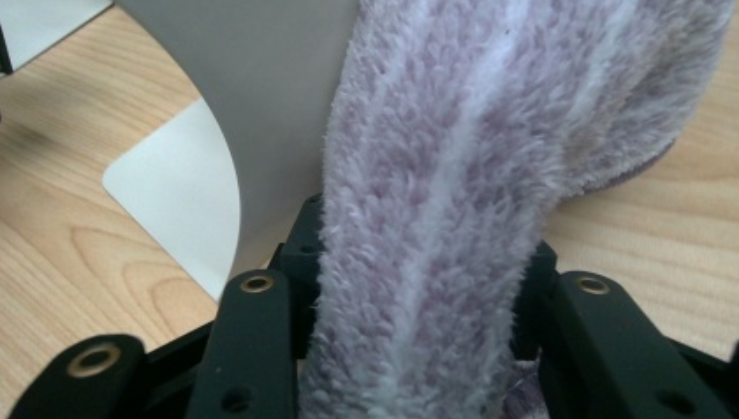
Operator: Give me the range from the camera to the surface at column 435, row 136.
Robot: Along the camera's viewing axis, the surface at column 435, row 136 is 2.4 in out.
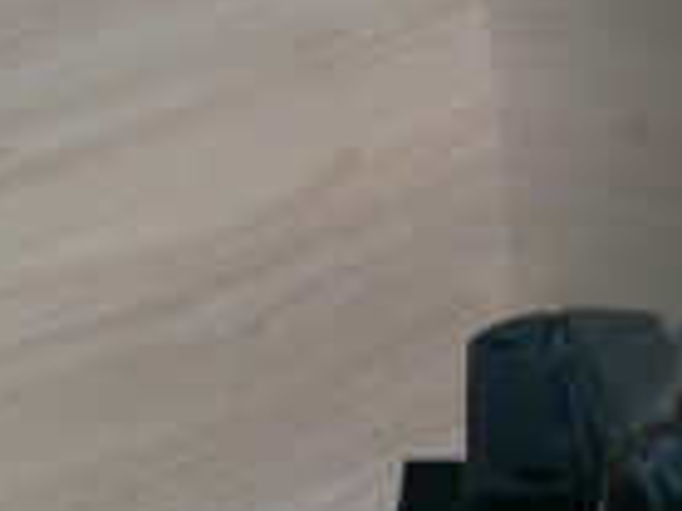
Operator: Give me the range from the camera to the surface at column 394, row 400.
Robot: Along the camera's viewing axis, the surface at column 394, row 400 is 7.7 in out.
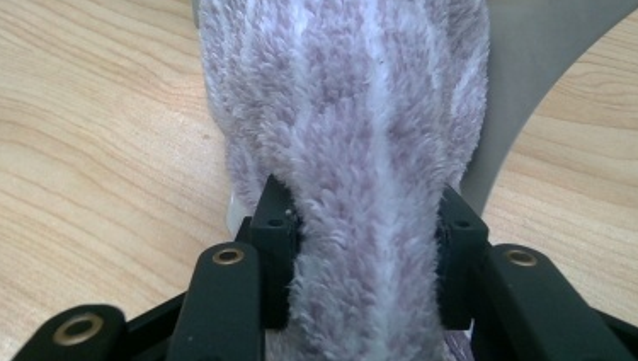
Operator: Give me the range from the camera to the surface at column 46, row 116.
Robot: Along the camera's viewing axis, the surface at column 46, row 116 is 5.7 in out.
